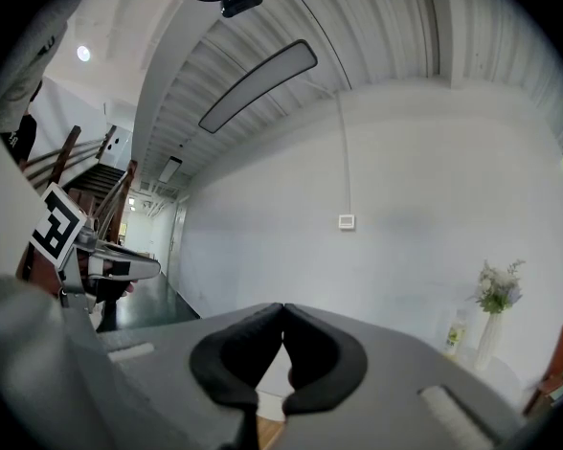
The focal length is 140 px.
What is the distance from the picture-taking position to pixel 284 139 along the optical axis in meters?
1.346

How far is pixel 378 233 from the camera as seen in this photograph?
71.0 centimetres

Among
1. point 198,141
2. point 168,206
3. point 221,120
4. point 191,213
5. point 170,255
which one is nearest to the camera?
point 221,120

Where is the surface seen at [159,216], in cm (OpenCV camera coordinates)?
(-542.2, -42.9, 536.3)

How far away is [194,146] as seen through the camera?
201.5 cm

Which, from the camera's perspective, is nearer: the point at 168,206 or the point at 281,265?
the point at 281,265

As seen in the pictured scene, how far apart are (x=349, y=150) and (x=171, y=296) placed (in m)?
3.554

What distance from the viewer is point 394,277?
2.004 feet

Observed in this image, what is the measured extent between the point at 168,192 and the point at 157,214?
3.450 m

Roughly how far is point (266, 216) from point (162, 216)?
5815 millimetres

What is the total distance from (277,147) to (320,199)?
31.06 inches

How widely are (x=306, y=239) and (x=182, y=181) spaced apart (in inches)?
137.40

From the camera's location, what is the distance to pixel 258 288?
113.2 cm

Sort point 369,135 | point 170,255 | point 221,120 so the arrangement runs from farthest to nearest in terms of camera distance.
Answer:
point 170,255 > point 221,120 > point 369,135

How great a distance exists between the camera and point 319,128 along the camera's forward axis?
1.117m

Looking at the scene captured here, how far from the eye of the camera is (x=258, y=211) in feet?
4.348

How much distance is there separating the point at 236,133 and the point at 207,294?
216.5cm

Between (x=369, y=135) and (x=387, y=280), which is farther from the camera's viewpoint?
(x=369, y=135)

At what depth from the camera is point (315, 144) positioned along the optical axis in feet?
3.617

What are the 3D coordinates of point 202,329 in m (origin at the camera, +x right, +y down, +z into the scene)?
(-0.043, 0.056, 0.062)

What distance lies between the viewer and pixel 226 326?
68mm

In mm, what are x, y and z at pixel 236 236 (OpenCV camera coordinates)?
(-459, 111, 1453)

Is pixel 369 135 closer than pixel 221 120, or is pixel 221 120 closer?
pixel 369 135
